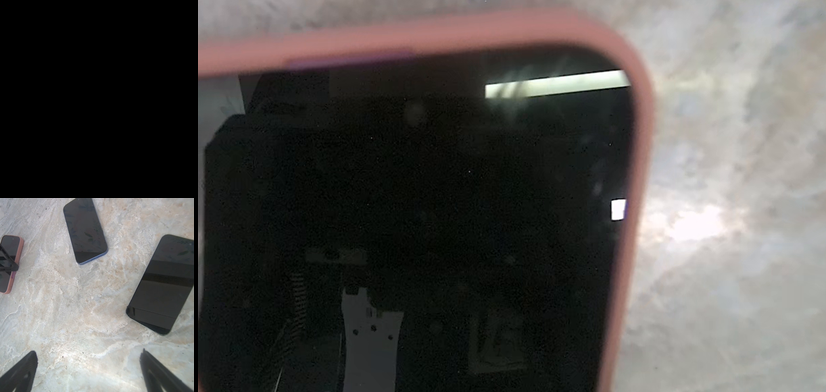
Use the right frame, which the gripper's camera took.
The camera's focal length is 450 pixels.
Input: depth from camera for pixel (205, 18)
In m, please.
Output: 0.055 meters
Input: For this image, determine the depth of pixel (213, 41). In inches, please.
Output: 2.2 inches
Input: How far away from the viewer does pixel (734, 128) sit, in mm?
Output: 79 millimeters
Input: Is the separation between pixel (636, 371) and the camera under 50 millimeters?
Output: nope
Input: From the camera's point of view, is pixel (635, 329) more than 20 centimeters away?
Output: nope
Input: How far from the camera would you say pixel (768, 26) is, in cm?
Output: 7.1 centimeters
